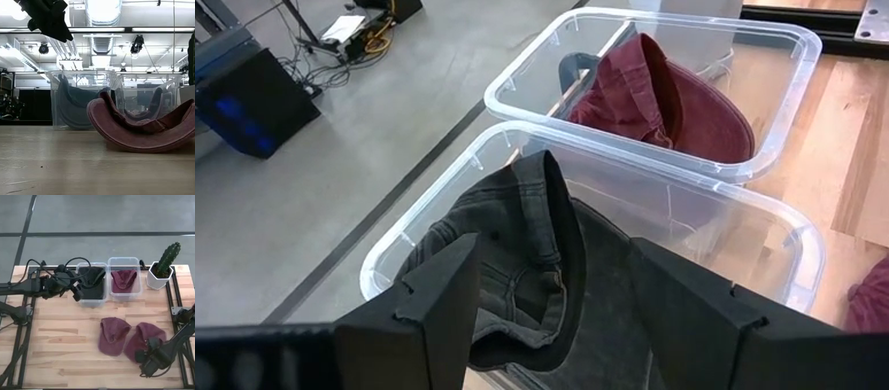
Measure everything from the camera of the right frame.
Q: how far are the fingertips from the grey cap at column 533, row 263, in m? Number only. 0.220
